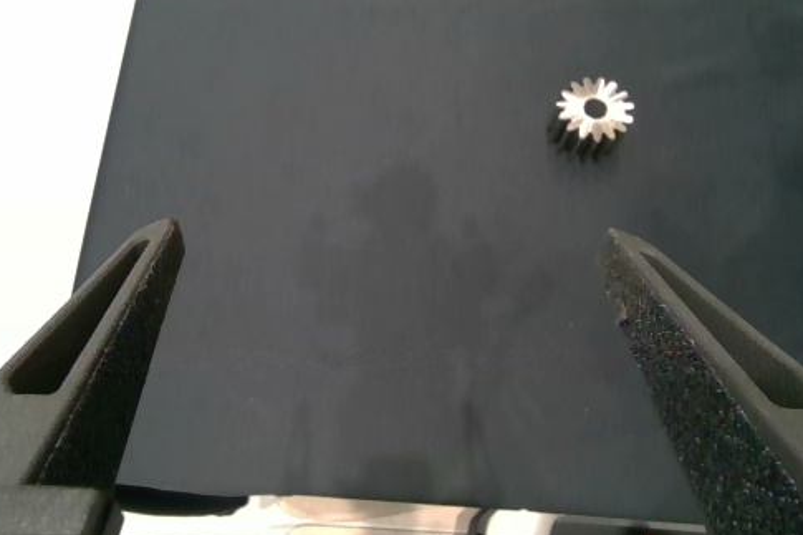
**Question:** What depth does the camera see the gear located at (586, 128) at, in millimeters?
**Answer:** 363 millimeters

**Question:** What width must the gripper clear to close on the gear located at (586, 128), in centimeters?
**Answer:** 4.9 centimeters

